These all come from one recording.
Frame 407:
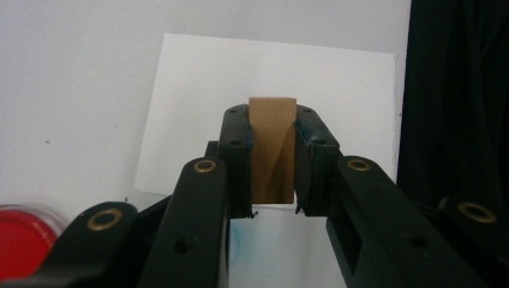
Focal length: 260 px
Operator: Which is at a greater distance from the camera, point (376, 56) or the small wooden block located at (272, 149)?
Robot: point (376, 56)
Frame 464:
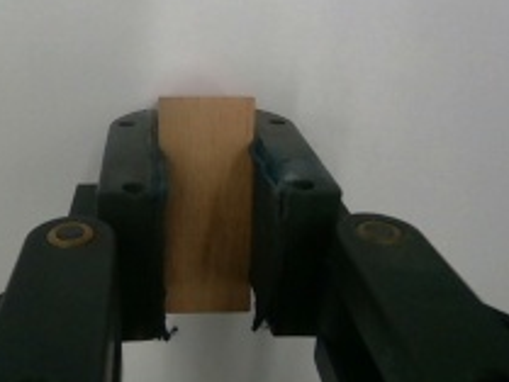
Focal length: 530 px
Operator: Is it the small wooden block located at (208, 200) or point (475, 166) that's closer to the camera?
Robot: small wooden block located at (208, 200)
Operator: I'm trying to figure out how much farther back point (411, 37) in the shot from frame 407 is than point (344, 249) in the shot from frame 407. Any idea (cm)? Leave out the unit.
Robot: 9.3
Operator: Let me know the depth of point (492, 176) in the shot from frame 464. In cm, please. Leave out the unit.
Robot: 11.7
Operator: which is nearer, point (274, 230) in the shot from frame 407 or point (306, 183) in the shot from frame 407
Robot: point (306, 183) in the shot from frame 407
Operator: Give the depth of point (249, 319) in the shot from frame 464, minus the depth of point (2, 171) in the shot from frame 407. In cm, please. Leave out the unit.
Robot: -4.5
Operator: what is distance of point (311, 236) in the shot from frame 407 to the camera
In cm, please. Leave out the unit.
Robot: 14.5
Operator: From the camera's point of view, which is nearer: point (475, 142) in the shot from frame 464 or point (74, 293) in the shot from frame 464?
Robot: point (74, 293) in the shot from frame 464
